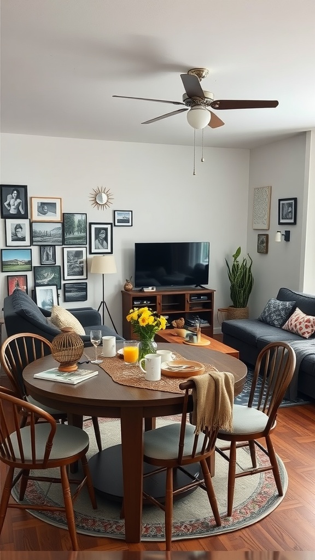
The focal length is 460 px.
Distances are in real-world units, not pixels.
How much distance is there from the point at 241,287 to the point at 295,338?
6.35 ft

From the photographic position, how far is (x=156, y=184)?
252 inches

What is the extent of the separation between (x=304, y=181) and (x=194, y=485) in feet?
13.8

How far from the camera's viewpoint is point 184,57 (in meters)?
3.19

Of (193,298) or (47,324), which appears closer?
(47,324)

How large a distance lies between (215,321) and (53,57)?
15.1 feet

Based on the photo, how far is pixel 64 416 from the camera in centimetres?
278

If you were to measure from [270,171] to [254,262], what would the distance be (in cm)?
133

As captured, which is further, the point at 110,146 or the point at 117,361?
the point at 110,146

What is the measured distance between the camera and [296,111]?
4574mm

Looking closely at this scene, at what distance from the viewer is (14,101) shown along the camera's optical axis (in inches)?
167

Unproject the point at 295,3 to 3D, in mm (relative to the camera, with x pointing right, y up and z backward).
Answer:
(724, 1454, -2438)

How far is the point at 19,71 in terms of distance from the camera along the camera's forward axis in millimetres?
3465

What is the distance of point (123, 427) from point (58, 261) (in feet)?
13.3

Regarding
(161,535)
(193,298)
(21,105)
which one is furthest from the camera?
(193,298)

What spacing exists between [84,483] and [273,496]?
1083 mm

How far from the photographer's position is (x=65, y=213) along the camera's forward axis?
5949 millimetres

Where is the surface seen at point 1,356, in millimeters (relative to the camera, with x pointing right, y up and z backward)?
(-874, -432, -2604)

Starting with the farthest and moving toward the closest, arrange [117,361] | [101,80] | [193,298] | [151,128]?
[193,298] → [151,128] → [101,80] → [117,361]

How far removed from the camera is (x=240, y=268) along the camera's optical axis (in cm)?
669

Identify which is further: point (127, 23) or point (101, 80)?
point (101, 80)

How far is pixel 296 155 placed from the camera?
18.8ft

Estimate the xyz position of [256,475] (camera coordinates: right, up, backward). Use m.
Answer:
(0.63, -1.24, -2.93)
